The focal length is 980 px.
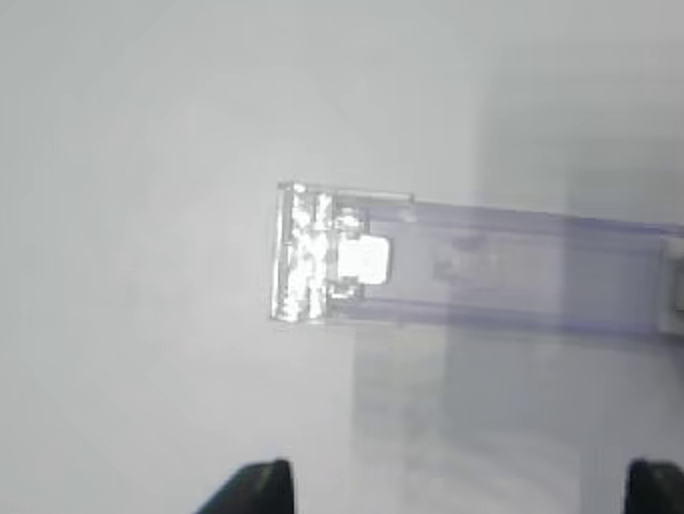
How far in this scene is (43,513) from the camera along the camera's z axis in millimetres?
289

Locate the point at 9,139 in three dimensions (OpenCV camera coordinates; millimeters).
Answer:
(-90, -32, 282)

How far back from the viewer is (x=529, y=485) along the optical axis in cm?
27.4

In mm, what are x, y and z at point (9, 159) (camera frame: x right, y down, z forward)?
(-90, -27, 283)

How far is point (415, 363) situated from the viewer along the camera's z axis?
0.275 metres

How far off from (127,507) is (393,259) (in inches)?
4.06

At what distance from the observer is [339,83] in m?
0.272

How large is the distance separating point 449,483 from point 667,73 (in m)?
0.130

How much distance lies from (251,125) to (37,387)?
9.5 cm

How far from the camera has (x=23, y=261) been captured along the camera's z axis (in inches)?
11.20

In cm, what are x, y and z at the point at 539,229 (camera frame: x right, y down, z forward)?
(5.5, -0.8, 26.9)

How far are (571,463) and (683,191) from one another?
0.272 ft

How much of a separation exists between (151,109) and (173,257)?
0.041 meters

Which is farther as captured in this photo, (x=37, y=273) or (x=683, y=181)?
(x=37, y=273)

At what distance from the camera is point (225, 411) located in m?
0.281

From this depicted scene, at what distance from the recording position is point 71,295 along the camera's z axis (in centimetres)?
28.4

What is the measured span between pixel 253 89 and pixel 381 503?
12.1cm

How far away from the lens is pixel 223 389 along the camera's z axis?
281 millimetres

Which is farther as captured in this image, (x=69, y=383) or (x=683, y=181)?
(x=69, y=383)

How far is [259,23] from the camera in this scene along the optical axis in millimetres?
273
